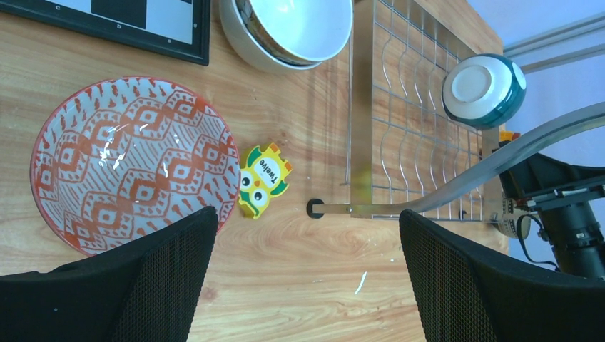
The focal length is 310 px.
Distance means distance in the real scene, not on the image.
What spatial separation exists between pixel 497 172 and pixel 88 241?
0.858 feet

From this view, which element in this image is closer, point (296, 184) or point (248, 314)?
point (248, 314)

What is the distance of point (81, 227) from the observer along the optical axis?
0.18 metres

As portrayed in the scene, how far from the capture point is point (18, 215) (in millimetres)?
199

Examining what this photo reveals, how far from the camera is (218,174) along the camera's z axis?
0.23 metres

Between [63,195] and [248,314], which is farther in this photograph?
[248,314]

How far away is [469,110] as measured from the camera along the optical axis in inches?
17.62

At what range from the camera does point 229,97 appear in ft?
0.99

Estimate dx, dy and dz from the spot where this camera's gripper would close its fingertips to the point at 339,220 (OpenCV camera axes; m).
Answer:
(0.041, 0.039, 0.237)

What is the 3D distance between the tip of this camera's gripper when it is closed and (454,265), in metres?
0.07

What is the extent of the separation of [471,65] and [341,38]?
0.870 feet

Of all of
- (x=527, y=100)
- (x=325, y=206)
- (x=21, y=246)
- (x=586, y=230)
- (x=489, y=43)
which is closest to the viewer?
(x=21, y=246)

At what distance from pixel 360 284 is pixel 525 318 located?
1.181ft

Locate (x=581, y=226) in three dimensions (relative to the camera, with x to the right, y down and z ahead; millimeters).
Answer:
(345, 66, 383)

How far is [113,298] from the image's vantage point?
0.07 m

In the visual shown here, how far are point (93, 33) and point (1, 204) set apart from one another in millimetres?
129

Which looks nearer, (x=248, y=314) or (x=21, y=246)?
(x=21, y=246)

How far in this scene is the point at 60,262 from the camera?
0.21 metres

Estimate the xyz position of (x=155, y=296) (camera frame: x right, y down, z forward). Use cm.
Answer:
(-4.5, 3.6, 9.0)

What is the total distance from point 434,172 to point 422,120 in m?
0.09

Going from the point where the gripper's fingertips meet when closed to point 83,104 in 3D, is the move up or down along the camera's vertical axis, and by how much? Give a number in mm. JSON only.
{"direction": "up", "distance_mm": 58}

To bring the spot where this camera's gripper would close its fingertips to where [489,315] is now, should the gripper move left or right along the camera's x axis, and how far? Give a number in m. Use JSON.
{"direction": "right", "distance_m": 0.045}

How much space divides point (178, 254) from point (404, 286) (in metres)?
0.43

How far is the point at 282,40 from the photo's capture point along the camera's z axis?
304 millimetres

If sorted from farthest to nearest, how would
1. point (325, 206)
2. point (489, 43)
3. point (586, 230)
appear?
point (489, 43) → point (586, 230) → point (325, 206)

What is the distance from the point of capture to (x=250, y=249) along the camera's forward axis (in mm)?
305

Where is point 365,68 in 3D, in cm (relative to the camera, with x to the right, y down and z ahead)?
(6.2, -11.4, 33.1)
